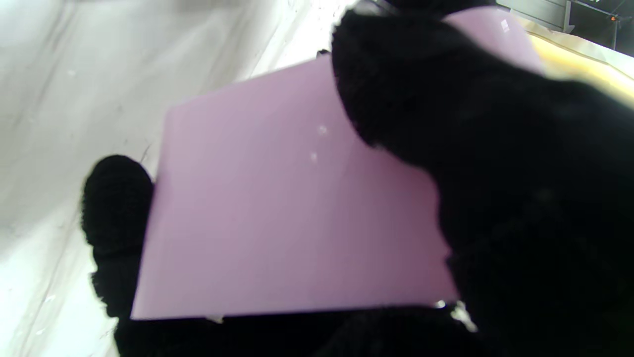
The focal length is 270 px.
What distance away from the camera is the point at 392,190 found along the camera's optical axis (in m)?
0.070

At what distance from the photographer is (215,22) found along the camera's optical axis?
0.654ft

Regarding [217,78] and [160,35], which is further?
[217,78]

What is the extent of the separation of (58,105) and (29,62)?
2.3 centimetres

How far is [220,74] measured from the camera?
0.757 feet

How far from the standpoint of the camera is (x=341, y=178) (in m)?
0.075

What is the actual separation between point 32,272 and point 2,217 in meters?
0.051

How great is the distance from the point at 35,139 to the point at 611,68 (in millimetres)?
1332

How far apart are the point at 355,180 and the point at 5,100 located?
0.522 ft

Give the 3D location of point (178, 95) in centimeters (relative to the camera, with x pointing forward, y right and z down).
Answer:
(20.2, -10.3, -6.3)

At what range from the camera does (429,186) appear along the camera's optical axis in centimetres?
6.8

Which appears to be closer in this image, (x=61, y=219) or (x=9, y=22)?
(x=9, y=22)

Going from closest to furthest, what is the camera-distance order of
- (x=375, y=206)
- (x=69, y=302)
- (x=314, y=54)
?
(x=375, y=206), (x=69, y=302), (x=314, y=54)

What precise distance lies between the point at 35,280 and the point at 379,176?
234mm

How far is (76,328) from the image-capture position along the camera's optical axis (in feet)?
0.749

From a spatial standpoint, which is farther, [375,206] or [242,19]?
[242,19]

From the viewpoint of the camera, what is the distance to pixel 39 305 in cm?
18.5

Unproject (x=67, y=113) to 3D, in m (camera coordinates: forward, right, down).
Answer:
(0.142, -0.132, -0.035)

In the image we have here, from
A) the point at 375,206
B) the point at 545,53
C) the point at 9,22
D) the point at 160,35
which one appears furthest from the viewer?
the point at 545,53

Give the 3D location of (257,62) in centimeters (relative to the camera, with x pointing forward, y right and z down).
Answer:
(27.1, -5.9, -11.7)

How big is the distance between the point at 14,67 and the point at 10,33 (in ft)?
0.045

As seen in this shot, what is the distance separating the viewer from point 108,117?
163 mm

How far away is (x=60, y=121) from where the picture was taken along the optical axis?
0.464 ft
